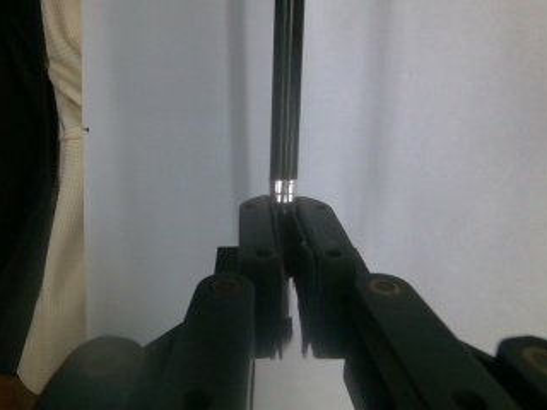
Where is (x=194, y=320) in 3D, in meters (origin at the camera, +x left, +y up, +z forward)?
(0.013, -0.019, 0.060)

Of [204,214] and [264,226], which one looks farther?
[204,214]

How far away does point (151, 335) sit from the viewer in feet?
0.548

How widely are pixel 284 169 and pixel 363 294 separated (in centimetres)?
4.0

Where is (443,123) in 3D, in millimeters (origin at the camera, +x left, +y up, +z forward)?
(-71, 34, 161)

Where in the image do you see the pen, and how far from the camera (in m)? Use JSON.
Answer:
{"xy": [286, 94], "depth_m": 0.092}

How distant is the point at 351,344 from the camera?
7.3cm

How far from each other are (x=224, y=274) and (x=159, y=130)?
0.344 ft

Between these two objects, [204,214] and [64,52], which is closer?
[204,214]

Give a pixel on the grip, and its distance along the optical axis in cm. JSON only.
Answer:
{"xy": [284, 209], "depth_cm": 10.2}

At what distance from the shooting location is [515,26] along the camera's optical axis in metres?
0.157

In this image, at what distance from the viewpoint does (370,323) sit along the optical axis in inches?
2.53

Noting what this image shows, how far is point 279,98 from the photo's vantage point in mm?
93

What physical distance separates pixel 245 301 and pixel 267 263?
1.3 centimetres

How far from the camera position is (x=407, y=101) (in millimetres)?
160

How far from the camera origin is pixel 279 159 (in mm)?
96

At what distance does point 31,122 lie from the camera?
0.222m

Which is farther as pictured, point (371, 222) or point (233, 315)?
point (371, 222)

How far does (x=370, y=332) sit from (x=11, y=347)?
10.82 inches
